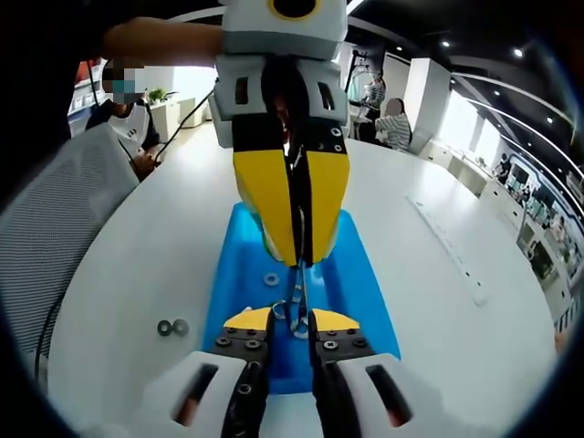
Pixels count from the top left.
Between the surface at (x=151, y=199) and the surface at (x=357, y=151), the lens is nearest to the surface at (x=151, y=199).
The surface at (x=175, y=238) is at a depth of 21cm.
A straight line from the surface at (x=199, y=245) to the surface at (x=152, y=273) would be 7cm long.
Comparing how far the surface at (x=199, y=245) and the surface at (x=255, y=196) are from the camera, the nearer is the surface at (x=255, y=196).
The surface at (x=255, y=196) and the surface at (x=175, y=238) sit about 19cm from each other.
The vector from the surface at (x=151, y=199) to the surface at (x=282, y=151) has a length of 29cm.
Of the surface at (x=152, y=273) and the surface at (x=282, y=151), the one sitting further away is the surface at (x=152, y=273).
